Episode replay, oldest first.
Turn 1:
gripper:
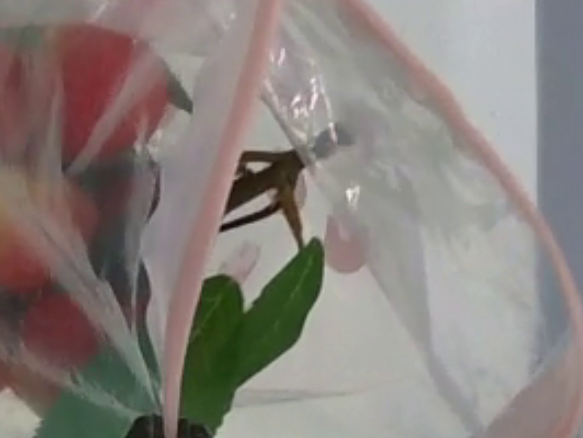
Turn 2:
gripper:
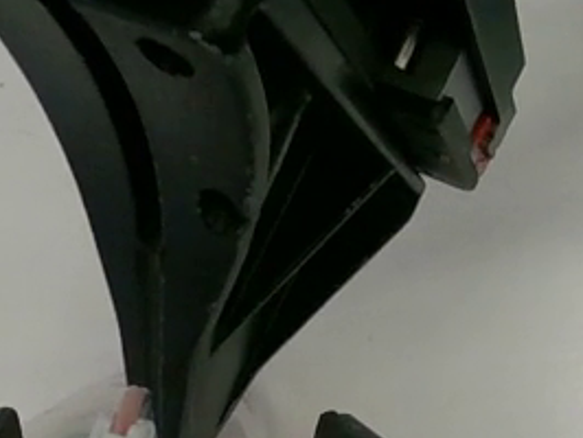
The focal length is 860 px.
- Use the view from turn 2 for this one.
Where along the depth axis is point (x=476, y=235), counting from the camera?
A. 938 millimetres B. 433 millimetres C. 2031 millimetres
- B.
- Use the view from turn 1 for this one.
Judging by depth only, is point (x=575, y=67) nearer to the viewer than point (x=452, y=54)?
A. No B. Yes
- A.
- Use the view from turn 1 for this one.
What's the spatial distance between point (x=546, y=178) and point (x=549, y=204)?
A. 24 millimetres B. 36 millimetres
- A.
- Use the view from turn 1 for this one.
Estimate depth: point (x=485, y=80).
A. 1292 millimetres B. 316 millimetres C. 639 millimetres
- C.
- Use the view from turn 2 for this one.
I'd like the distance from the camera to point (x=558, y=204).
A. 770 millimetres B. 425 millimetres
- B.
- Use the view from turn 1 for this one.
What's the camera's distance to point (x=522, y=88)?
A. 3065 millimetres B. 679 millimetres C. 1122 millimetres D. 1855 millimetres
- B.
